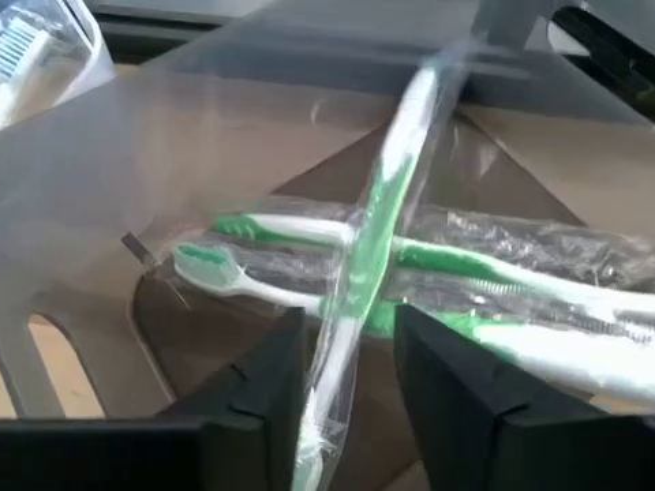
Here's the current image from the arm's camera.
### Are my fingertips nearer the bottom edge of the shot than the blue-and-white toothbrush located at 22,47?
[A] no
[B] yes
[B] yes

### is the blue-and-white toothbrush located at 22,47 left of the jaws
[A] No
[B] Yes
[B] Yes

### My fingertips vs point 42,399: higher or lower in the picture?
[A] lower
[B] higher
[B] higher

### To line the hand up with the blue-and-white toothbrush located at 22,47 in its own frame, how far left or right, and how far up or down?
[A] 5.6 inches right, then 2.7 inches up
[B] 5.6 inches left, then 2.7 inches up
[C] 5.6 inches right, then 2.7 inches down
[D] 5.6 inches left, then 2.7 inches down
[B] 5.6 inches left, then 2.7 inches up

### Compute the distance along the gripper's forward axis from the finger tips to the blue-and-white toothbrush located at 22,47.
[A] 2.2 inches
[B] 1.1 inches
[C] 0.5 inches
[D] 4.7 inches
[D] 4.7 inches

